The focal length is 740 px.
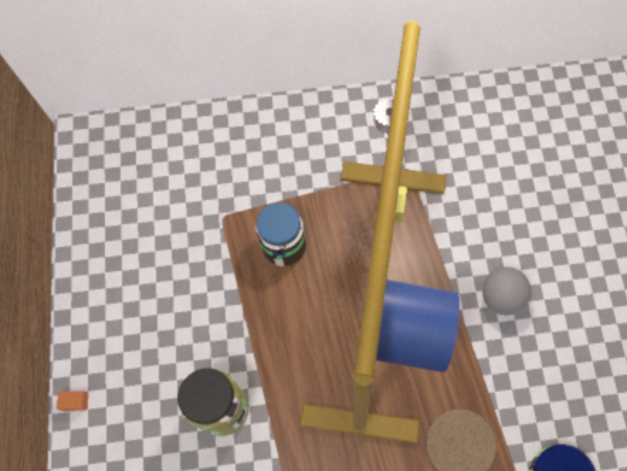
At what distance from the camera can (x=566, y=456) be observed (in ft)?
3.090

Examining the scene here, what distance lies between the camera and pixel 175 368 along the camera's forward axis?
1.046m

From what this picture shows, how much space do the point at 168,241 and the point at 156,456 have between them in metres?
0.306

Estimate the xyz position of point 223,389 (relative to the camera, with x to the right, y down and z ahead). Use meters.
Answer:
(-0.108, 0.185, 0.898)

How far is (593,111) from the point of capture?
1156mm

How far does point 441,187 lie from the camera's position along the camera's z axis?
1.109m

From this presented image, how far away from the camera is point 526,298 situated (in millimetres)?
999

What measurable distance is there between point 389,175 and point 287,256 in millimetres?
367

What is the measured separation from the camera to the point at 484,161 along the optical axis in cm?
113.4

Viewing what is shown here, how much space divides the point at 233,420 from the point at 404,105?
459 mm

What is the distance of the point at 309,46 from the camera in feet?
3.566

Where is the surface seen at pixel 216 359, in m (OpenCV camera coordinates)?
(-0.136, 0.174, 1.047)

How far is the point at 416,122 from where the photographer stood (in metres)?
1.164

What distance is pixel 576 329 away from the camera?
1.034m

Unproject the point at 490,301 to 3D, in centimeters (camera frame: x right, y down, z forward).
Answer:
(24.5, 9.1, 100.8)
